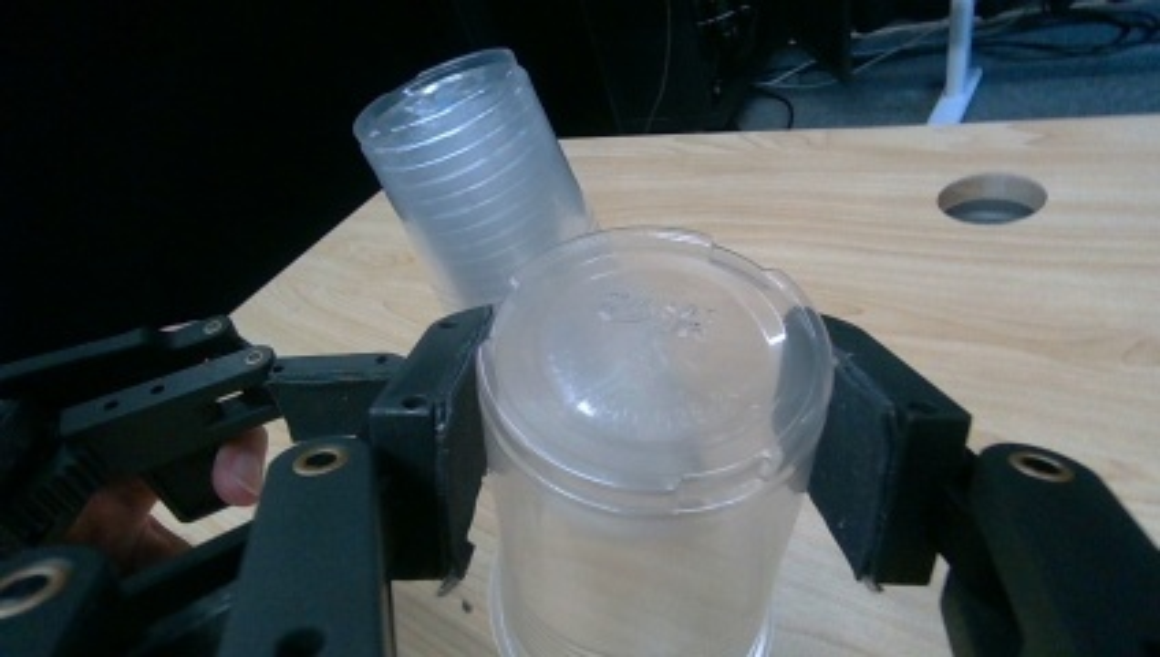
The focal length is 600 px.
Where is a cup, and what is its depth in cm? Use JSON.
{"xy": [655, 362], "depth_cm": 8.5}
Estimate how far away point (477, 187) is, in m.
0.159
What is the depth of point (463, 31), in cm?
142.3
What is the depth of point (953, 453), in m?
0.070
